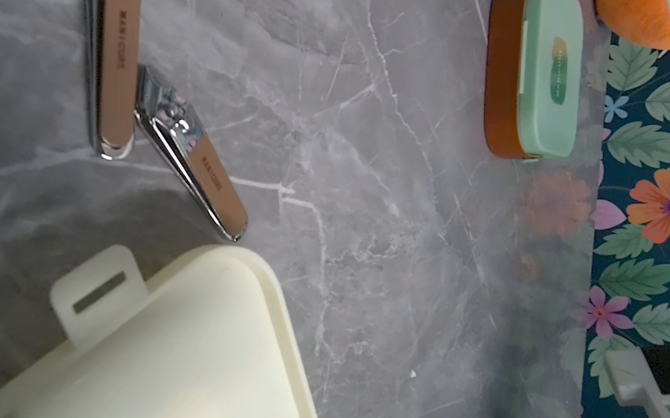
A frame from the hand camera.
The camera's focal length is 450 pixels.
How far is the spot at 352,50 from me, looking through this camera, in mm? Format: JSON
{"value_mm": 205}
For this image, determine the depth of the smaller clipper seen at 192,153. (Unit: mm) Format: JSON
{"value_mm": 127}
What's farther from the viewpoint: the larger clipper seen at 112,36 or the spot at 302,75? Format: JSON
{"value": "spot at 302,75"}
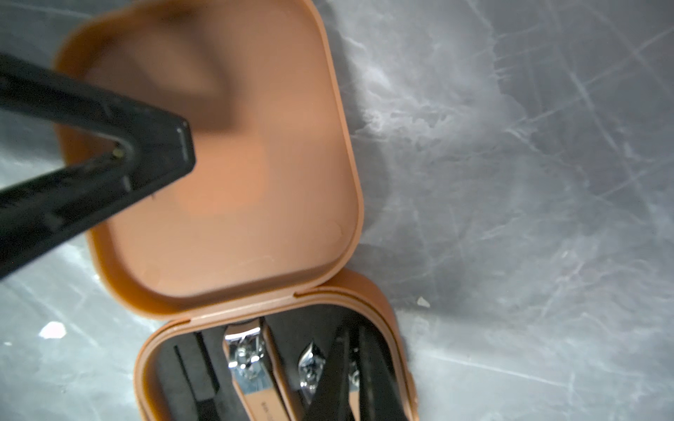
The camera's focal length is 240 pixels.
How far is the grey marbled tabletop seen at 511,182 from me, looking through this camera, in mm? Format: JSON
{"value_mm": 97}
For this image, determine the depth of the spot at 256,400. (Unit: mm) Format: JSON
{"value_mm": 99}
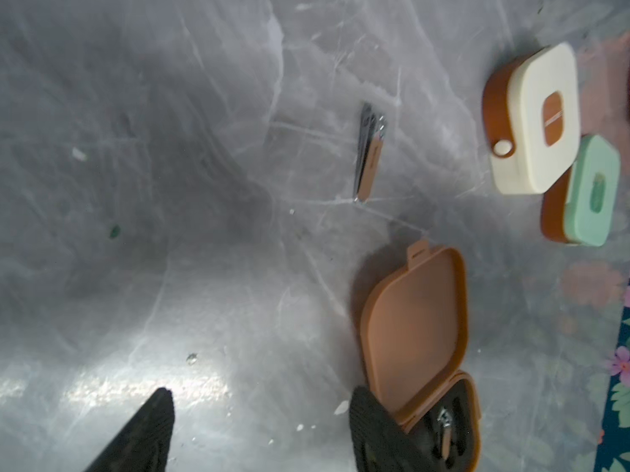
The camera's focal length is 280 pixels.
How far is the slim metal clipper seen at 368,157 from me, looking through this camera, in mm? Format: JSON
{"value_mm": 192}
For this image, determine the depth of the spot at 222,185. (Unit: mm) Format: JSON
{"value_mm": 142}
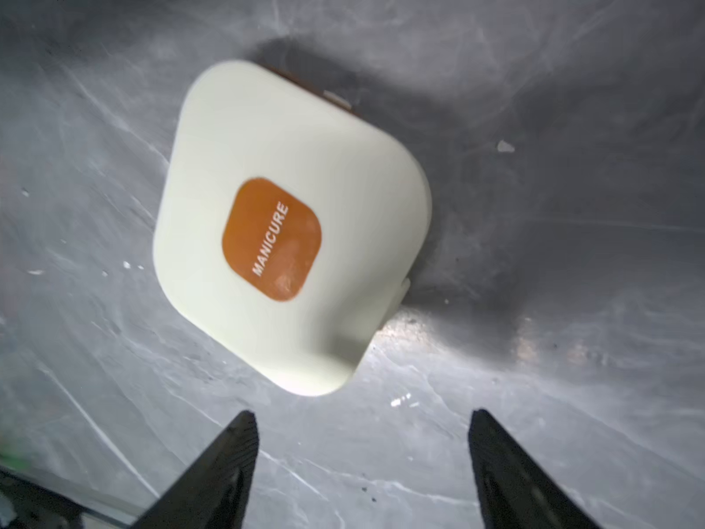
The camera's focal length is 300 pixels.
How far is the spot at 283,413 from me, looking through this camera, in mm? Format: JSON
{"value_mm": 165}
For this image, determine the depth of the spot at 162,179. (Unit: mm) Format: JSON
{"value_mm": 157}
